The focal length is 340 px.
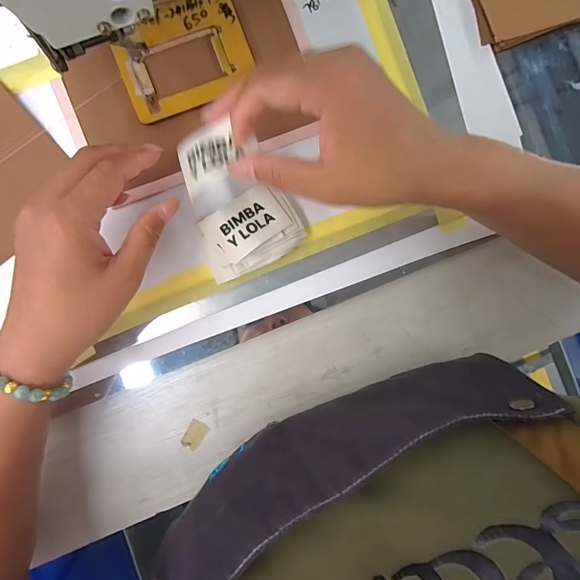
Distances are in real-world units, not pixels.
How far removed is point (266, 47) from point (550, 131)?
0.260 metres

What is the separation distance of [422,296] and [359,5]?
261 mm

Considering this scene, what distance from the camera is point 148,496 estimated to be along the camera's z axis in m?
0.308

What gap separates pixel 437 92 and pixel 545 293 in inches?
8.22

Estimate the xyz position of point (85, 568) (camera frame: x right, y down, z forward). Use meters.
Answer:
(-0.256, 0.345, 0.434)

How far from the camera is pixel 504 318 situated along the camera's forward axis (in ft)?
1.101

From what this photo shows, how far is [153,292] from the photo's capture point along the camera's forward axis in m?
0.279

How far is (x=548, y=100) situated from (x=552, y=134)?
31 millimetres

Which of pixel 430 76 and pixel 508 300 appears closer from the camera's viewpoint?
pixel 430 76

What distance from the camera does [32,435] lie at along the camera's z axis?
0.731ft

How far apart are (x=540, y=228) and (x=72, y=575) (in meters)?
0.603

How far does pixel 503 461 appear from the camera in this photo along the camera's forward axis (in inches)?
7.39

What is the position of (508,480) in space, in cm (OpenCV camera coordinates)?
(10.8, 9.4, 18.3)

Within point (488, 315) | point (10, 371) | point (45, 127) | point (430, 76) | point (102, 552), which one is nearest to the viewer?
point (10, 371)

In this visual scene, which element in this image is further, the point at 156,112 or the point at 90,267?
the point at 156,112

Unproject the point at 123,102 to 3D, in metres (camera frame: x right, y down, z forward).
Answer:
(-0.138, -0.155, 0.268)

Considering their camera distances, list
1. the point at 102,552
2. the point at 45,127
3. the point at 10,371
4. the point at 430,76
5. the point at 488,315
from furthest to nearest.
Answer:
1. the point at 102,552
2. the point at 488,315
3. the point at 430,76
4. the point at 45,127
5. the point at 10,371

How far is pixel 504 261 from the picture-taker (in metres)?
0.330

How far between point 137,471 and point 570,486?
0.305 m

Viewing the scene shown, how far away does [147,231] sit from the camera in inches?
8.54

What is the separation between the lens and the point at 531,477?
0.179 meters

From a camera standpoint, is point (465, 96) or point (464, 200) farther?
point (465, 96)

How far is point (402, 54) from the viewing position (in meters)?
0.292
